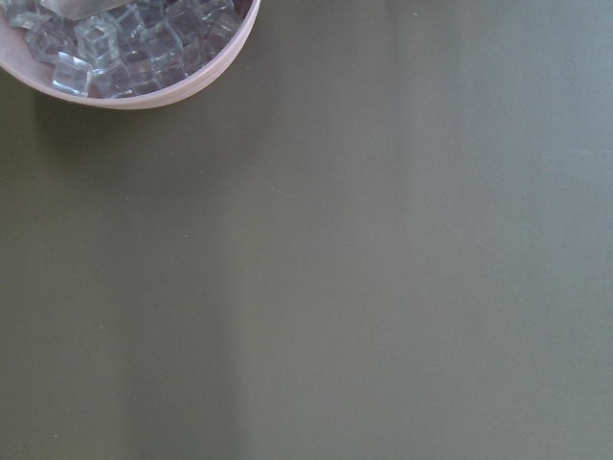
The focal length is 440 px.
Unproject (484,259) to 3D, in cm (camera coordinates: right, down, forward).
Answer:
(14.7, 2.5, 36.8)

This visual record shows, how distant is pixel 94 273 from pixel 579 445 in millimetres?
426

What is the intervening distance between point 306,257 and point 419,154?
127 millimetres

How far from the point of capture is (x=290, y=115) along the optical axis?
36.6cm

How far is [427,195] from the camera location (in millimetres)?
368

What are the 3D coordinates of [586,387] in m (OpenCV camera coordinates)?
(0.233, 0.133, 0.369)

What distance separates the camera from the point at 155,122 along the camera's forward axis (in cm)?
36.3

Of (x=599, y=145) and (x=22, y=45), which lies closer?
(x=22, y=45)

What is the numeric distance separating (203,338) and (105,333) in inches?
3.11

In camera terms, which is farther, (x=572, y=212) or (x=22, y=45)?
(x=572, y=212)

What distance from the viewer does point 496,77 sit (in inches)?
14.59

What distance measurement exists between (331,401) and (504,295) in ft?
0.549

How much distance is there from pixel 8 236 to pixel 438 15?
398 millimetres

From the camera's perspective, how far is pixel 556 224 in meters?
0.370

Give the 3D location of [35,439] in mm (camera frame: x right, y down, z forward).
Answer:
(-220, 171, 357)

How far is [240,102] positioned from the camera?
0.365 m

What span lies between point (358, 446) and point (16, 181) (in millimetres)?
353

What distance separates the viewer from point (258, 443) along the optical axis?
36.1 centimetres

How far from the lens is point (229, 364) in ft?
1.186

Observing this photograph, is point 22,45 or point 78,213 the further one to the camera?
point 78,213

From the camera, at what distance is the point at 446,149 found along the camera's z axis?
1.209 feet
